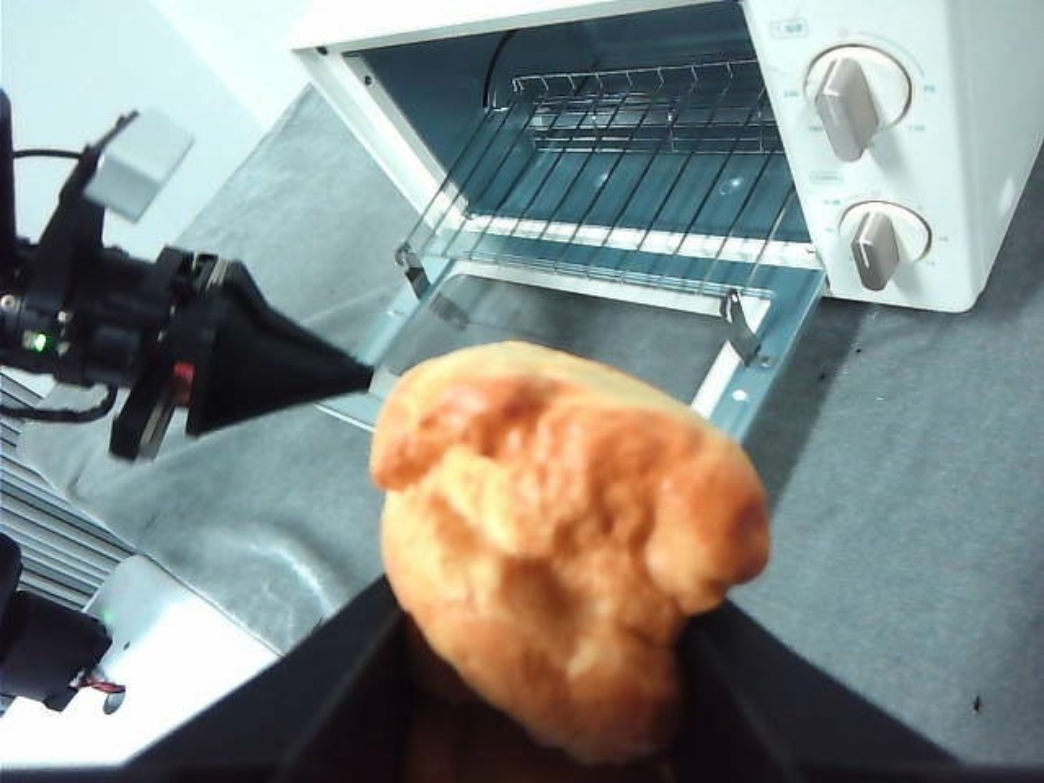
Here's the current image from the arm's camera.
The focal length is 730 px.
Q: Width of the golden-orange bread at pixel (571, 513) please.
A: The golden-orange bread at pixel (571, 513): about 4.2 cm.
